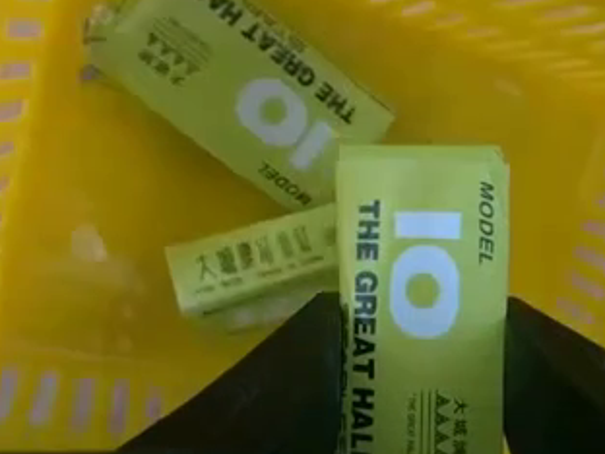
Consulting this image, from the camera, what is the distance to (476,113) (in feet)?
0.461

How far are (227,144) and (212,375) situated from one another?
5.8cm

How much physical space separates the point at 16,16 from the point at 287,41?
43 millimetres

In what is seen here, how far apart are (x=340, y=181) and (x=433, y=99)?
51 millimetres

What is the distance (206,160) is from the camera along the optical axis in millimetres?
130

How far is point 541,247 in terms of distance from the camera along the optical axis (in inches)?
6.10

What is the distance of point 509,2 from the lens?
10.3 cm

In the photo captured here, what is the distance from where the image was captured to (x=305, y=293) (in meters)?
0.123

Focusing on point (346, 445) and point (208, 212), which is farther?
point (208, 212)

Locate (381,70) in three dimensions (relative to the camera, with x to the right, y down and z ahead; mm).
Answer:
(17, -33, 133)

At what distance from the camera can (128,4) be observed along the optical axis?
101 millimetres

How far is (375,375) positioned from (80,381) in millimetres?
69

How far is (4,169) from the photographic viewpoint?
118 millimetres

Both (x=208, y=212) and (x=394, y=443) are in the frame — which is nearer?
(x=394, y=443)

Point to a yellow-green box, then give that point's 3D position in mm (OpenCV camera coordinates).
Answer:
(413,266), at (17, 6, 94)

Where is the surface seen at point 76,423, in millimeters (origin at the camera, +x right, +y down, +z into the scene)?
(-43, 37, 124)

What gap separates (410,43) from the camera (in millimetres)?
132
